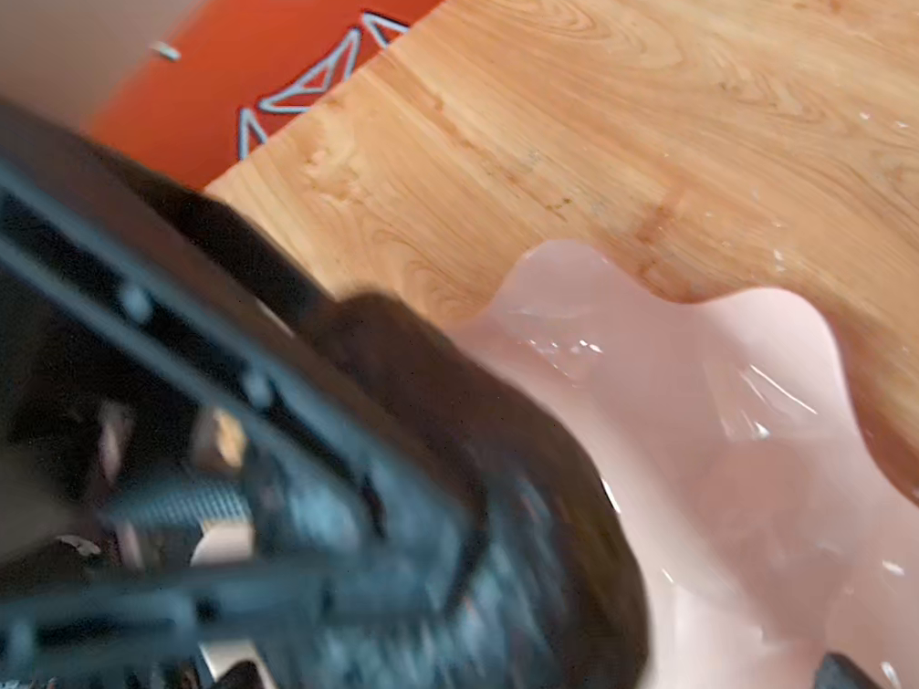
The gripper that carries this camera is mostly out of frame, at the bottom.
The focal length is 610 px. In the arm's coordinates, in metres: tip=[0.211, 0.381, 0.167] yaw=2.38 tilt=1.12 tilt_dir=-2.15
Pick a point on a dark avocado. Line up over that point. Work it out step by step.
Dark avocado: at (473, 614)
Spot straight below the gripper: (533, 686)
Offset right in the picture ≈ 0.002 m
Offset up in the picture ≈ 0.005 m
Picture right, in the arm's axes = (cos(yaw), sin(yaw)) = (cos(2.38), sin(2.38)) = (-0.724, 0.690)
Picture up, in the arm's axes = (-sin(yaw), cos(yaw)) = (-0.690, -0.724)
Move = offset right · picture right + offset up · picture up = 0.002 · (-0.724, 0.690) + 0.005 · (-0.690, -0.724) = (-0.005, -0.002) m
Goal = tip + move = (0.211, 0.381) + (-0.005, -0.002) = (0.206, 0.379) m
Distance to move = √((-0.005)² + (-0.002)²) = 0.005 m
Lined up before moving (within 0.02 m)? 0.005 < 0.02, so yes
